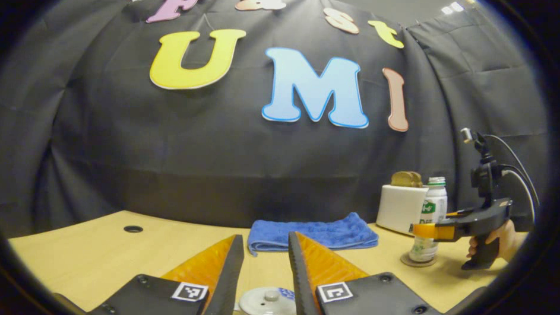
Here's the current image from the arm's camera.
viewer distance to the surface at (170, 251): 31.6 centimetres
camera-to-surface at (130, 166) distance: 47.9 centimetres
distance from the surface at (158, 49) to the surface at (155, 133): 41.6 centimetres
